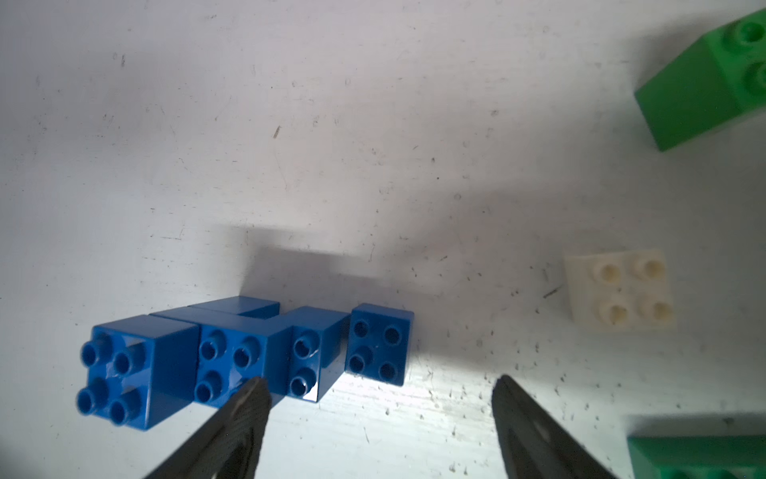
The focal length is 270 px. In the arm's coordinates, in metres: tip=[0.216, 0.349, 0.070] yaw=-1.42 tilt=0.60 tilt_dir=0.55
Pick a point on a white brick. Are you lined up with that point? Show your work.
White brick: at (619, 289)
Going straight down, the gripper lands at: (403, 352)
Gap right in the picture ≈ 0.094 m
Gap up in the picture ≈ 0.031 m
Picture right, in the arm's axes = (cos(yaw), sin(yaw)) = (cos(-1.42), sin(-1.42)) = (0.150, -0.989)
Picture up, in the arm's axes = (-sin(yaw), cos(yaw)) = (0.989, 0.150)
Move = gap right · picture right + gap up · picture up = 0.094 · (0.150, -0.989) + 0.031 · (0.989, 0.150) = (0.045, -0.088) m
Goal = tip + move = (0.216, 0.349) + (0.045, -0.088) = (0.261, 0.261) m
Distance to move = √(0.045² + (-0.088)²) = 0.099 m
Lined up (within 0.02 m)? 0.099 ≥ 0.02, so no
